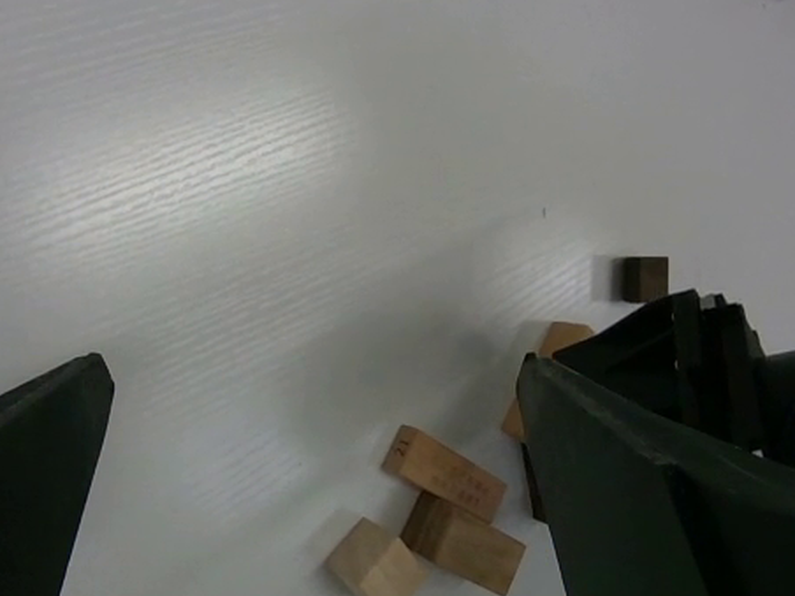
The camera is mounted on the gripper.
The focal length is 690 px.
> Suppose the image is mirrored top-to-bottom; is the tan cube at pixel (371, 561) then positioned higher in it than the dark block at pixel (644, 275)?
yes
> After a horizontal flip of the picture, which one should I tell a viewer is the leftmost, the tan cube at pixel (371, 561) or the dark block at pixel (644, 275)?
the dark block
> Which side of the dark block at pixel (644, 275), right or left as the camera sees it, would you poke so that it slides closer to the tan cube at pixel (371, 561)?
right
